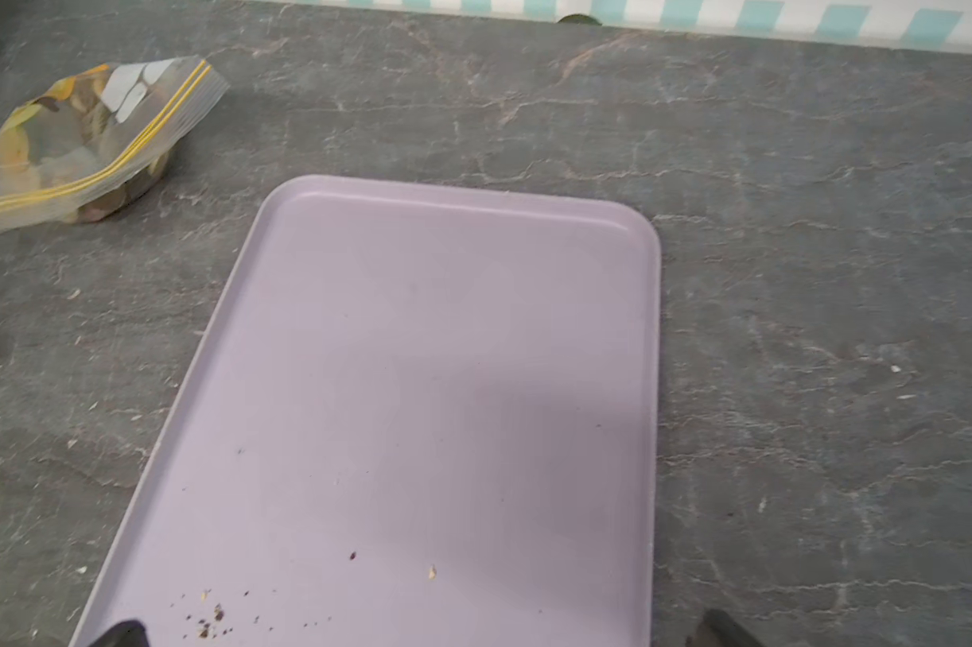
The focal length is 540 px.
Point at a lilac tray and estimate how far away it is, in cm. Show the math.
Position in the image: (389, 521)
Opposite edges: (128, 510), (652, 527)
Apparent span = √((652 - 128)² + (527 - 510)²) = 524 px
Physical span ≈ 28.2 cm
Distance = focal length × physical span / apparent span = 540 × 28.2 / 524 = 29.1 cm
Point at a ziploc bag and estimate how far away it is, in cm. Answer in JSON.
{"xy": [76, 153], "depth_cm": 35.2}
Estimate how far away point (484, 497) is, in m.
0.285
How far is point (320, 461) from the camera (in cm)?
30.6
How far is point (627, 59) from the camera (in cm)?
42.8
